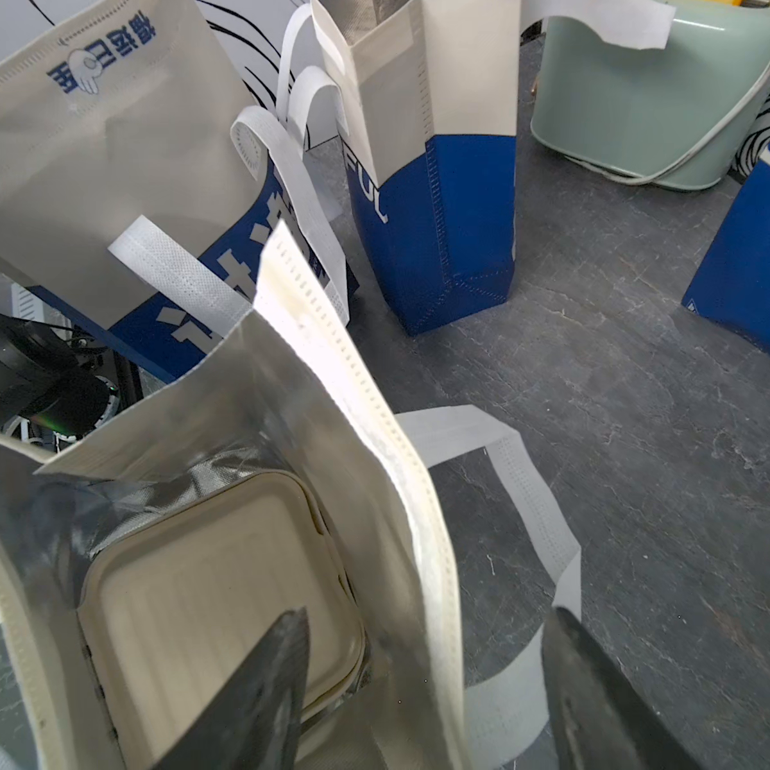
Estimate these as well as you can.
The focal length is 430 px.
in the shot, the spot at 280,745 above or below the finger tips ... below
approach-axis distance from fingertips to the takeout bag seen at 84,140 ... 16.4 centimetres
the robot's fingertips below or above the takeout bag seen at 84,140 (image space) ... below
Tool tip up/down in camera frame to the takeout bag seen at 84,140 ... up
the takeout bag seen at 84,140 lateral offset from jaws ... left by 16.2 centimetres
